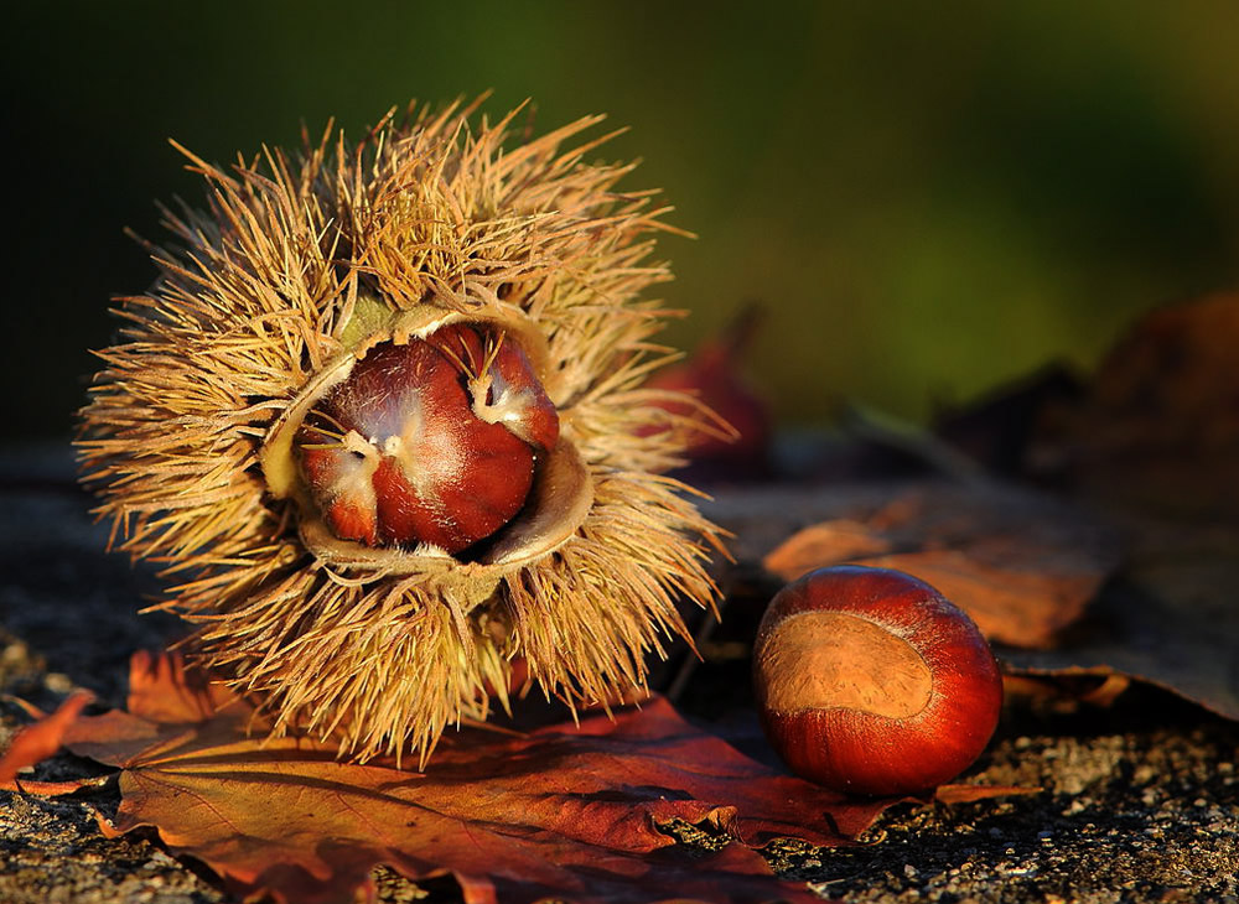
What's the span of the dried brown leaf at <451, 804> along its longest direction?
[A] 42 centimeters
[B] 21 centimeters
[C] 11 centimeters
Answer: [C] 11 centimeters
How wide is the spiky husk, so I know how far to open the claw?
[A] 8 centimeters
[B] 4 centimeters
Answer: [A] 8 centimeters
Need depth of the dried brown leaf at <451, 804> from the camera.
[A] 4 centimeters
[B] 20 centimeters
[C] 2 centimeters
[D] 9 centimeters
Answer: [B] 20 centimeters
